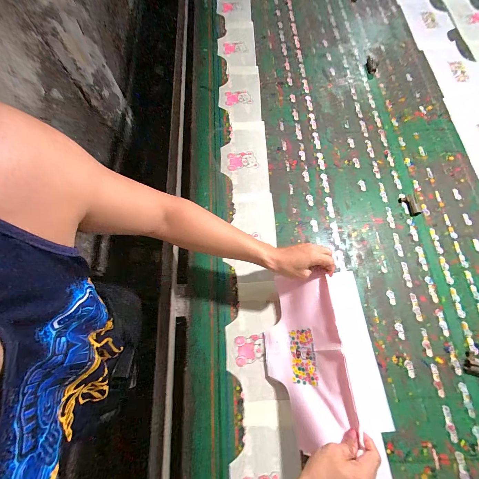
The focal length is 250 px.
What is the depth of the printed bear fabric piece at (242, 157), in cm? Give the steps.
Opposite edges: (241, 122), (246, 193)
Real size: about 21.0 cm
Apparent size = sqrt((246 - 241)^2 + (193 - 122)^2) = 71 px
Depth = focal length * real size / apparent size = 250 * 21.0 / 71 = 73.9 cm
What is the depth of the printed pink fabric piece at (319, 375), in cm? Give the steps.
Opposite edges: (278, 276), (318, 448)
Real size: about 35.3 cm
Apparent size = sqrt((318 - 278)^2 + (448 - 276)^2) = 177 px
Depth = focal length * real size / apparent size = 250 * 35.3 / 177 = 49.9 cm
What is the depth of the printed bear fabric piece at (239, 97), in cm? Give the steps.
Opposite edges: (240, 66), (239, 121)
Real size: about 18.4 cm
Apparent size = sqrt((240 - 239)^2 + (121 - 66)^2) = 55 px
Depth = focal length * real size / apparent size = 250 * 18.4 / 55 = 83.6 cm
